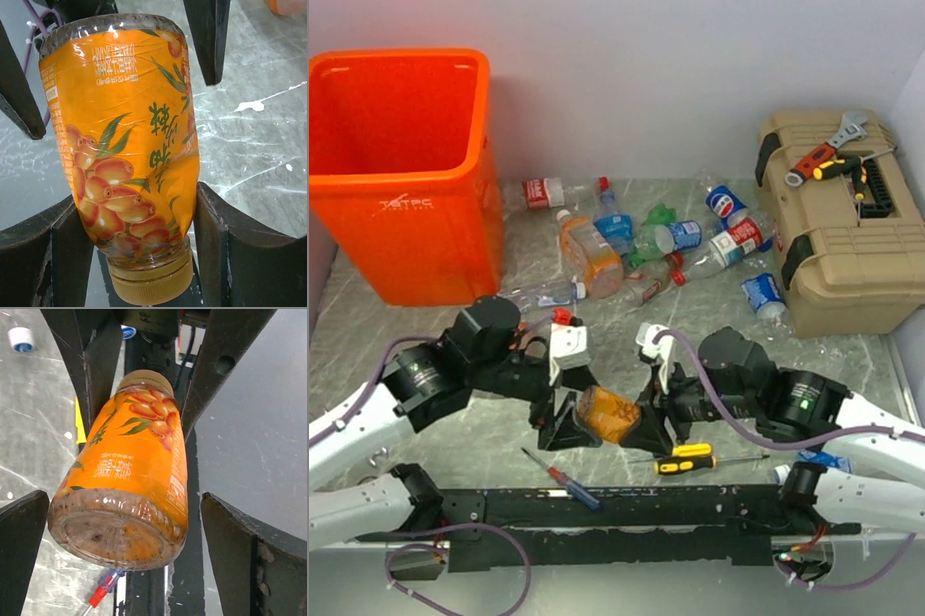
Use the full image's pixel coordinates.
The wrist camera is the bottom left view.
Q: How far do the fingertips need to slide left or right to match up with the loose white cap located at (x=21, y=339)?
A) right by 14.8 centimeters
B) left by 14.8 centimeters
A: B
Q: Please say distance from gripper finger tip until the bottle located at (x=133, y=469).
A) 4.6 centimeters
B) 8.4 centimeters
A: A
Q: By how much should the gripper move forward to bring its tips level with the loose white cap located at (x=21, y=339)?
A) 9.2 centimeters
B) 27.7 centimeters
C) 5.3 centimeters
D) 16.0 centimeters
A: B
